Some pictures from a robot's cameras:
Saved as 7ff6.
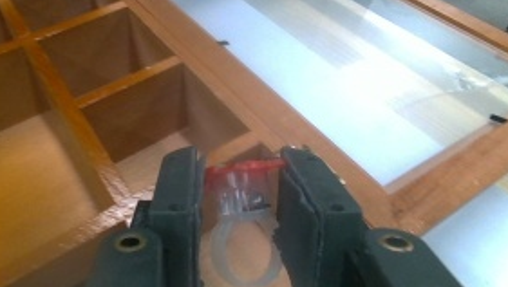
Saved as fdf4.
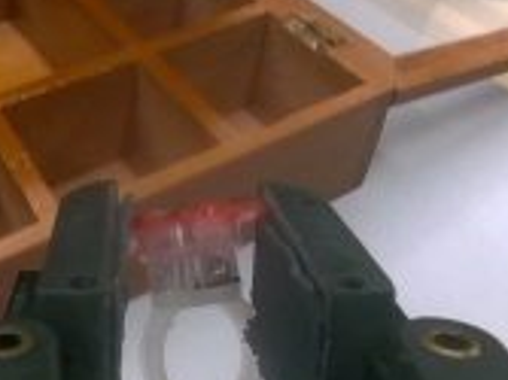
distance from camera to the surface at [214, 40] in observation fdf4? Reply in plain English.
It's 0.265 m away.
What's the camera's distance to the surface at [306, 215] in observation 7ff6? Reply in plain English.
Maybe 0.079 m.
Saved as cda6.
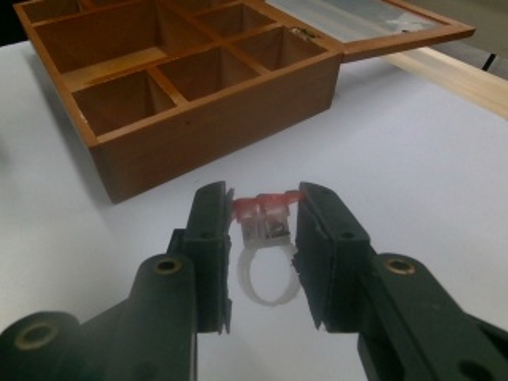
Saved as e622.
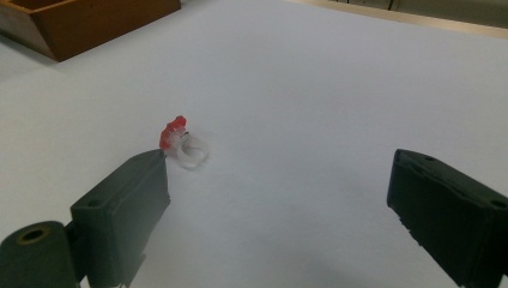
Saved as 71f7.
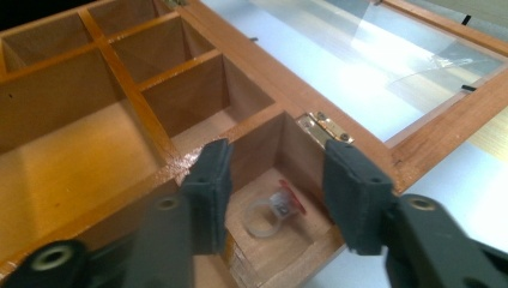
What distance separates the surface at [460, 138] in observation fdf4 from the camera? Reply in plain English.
About 0.308 m from the camera.
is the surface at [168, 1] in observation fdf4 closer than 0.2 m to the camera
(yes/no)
no
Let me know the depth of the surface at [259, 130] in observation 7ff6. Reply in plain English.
0.167 m or so.
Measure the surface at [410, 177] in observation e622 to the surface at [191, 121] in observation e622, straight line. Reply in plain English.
About 0.162 m apart.
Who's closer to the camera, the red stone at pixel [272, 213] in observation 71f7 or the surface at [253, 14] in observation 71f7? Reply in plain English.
Pretty sure it's the red stone at pixel [272, 213] in observation 71f7.
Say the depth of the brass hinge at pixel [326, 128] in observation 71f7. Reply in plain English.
0.126 m, roughly.
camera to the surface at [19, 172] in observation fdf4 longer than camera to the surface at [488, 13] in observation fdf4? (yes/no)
no
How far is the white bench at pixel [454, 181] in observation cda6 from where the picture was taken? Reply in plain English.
Around 0.240 m.
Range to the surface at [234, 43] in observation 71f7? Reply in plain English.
About 0.174 m from the camera.
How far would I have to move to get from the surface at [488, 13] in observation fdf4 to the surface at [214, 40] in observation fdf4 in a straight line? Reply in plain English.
That's roughly 0.161 m.
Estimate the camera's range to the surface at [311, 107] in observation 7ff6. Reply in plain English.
0.247 m, roughly.
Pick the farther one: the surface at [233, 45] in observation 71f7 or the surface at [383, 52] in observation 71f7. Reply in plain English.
Farther: the surface at [383, 52] in observation 71f7
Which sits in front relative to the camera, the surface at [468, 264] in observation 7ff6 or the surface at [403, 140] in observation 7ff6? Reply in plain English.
It looks like the surface at [468, 264] in observation 7ff6 is nearer.
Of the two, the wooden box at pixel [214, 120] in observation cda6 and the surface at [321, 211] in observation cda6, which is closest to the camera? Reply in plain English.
That's the surface at [321, 211] in observation cda6.
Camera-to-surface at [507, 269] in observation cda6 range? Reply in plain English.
0.196 m.
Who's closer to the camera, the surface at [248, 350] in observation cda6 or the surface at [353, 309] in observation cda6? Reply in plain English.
The surface at [353, 309] in observation cda6 is in front.
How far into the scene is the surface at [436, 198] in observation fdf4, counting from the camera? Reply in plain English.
0.279 m from the camera.
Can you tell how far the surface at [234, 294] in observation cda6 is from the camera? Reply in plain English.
I'd say 0.183 m.
